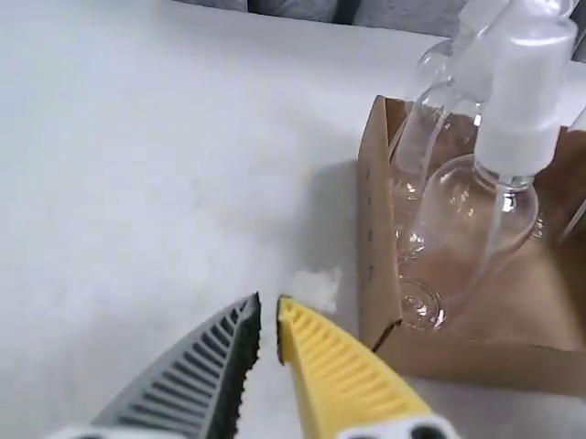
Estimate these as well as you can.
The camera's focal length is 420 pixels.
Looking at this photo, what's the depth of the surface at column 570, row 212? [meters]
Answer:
The surface at column 570, row 212 sits about 0.263 m away.
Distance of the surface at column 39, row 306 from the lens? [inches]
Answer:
Estimated at 7.6 in.
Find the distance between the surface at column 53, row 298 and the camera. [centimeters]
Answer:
The depth is 19.7 cm.
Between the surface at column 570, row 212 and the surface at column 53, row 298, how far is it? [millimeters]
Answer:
roughly 300 mm
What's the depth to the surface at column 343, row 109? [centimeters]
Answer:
It's about 31.9 cm away.
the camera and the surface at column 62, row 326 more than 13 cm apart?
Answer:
yes
